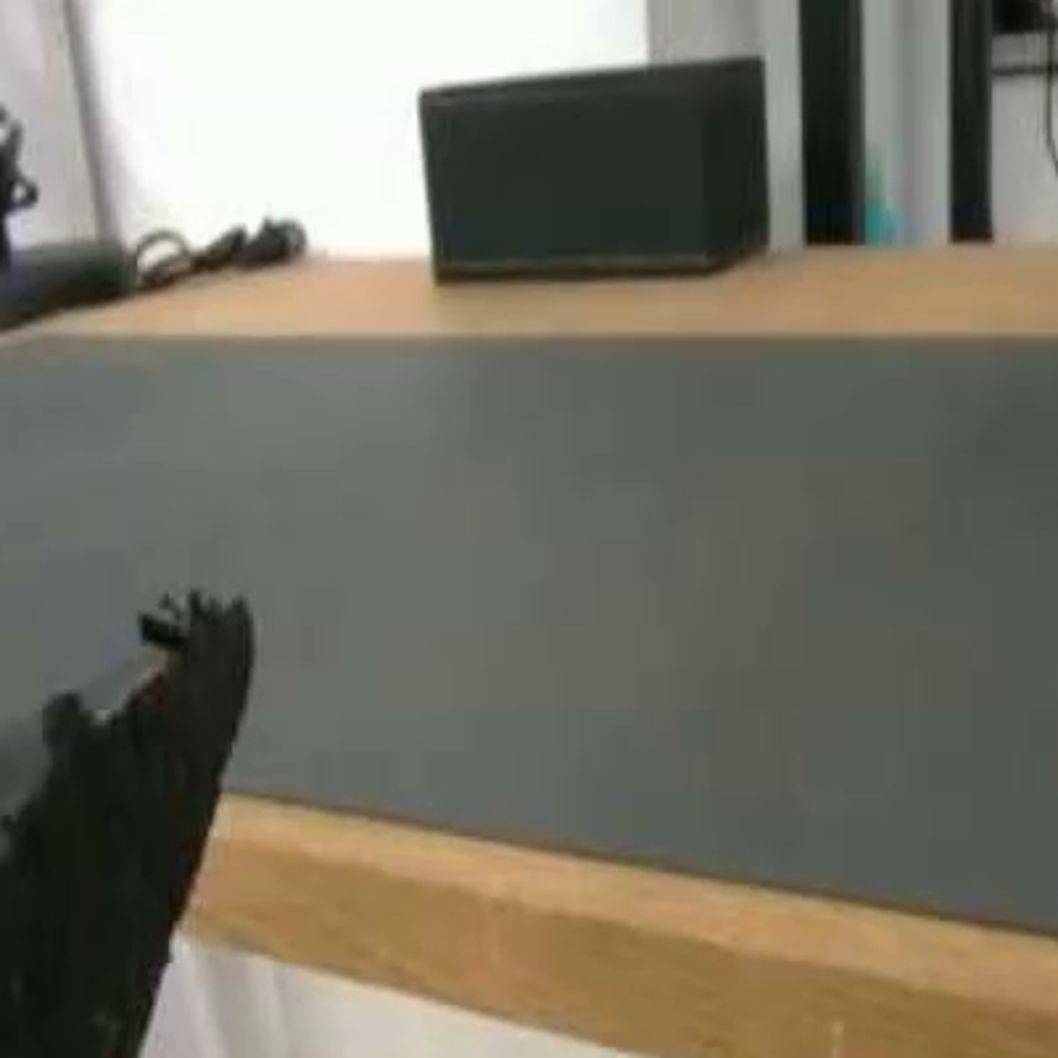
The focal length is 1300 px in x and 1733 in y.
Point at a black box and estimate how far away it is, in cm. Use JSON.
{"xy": [573, 175], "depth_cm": 82.3}
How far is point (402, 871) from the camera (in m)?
0.279
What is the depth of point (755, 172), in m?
0.871
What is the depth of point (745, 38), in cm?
104.6
